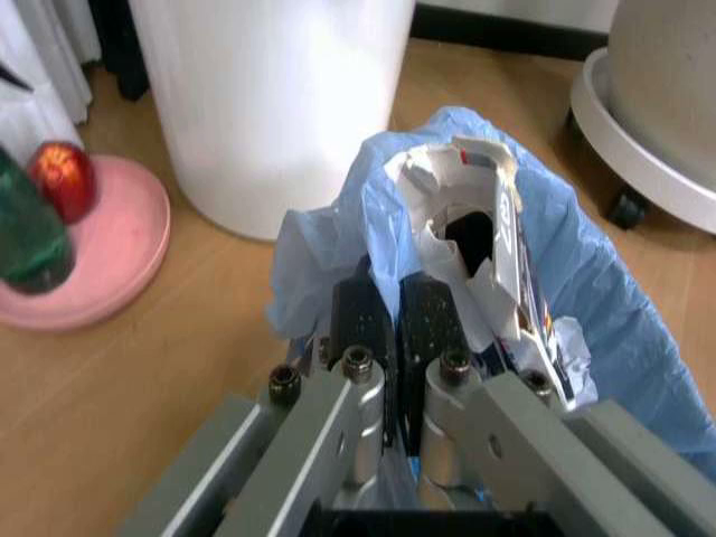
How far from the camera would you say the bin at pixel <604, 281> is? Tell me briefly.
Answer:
The bin at pixel <604, 281> sits 21.9 cm from the camera.
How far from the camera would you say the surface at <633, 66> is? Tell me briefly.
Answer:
The surface at <633, 66> sits 57.8 cm from the camera.
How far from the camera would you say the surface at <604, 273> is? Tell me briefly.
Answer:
The surface at <604, 273> sits 21.8 cm from the camera.
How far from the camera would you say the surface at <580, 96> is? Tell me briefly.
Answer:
The surface at <580, 96> sits 68.3 cm from the camera.
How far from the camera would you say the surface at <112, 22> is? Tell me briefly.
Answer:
The surface at <112, 22> sits 63.6 cm from the camera.
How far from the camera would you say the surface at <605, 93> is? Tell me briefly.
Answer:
The surface at <605, 93> sits 69.3 cm from the camera.
